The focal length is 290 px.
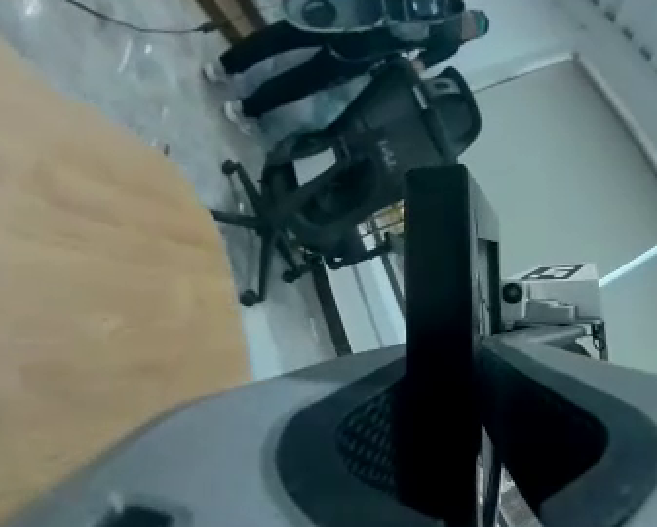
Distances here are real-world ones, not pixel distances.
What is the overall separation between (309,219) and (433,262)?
0.846m

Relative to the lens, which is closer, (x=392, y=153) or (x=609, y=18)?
(x=392, y=153)

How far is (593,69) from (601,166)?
787 millimetres

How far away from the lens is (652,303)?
1.024m

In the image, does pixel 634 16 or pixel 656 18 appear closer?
pixel 656 18

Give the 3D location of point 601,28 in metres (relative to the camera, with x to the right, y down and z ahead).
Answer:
(1.746, -1.601, 0.995)

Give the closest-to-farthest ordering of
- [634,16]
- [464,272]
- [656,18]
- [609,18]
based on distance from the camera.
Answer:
[464,272]
[656,18]
[634,16]
[609,18]

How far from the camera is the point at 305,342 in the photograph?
4.462ft

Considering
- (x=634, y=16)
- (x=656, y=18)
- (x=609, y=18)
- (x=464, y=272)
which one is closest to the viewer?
(x=464, y=272)

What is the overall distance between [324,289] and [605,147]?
1916mm

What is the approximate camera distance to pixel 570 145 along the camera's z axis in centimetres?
128.2

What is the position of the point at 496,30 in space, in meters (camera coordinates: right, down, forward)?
(1.048, -1.627, 1.404)

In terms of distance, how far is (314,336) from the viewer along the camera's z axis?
1443 mm

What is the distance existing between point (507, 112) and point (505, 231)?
821mm

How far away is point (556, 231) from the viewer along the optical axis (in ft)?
4.299

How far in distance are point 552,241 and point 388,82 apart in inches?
50.93

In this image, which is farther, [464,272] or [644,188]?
[644,188]

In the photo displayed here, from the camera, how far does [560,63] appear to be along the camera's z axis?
4.290 ft

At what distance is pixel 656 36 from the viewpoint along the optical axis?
0.670 m

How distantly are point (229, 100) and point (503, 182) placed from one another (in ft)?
5.111

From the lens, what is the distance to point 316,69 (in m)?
1.125

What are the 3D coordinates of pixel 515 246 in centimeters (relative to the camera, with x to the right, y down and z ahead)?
(101.3, -5.6, 141.3)

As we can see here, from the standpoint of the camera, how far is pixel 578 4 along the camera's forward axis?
3.512 ft
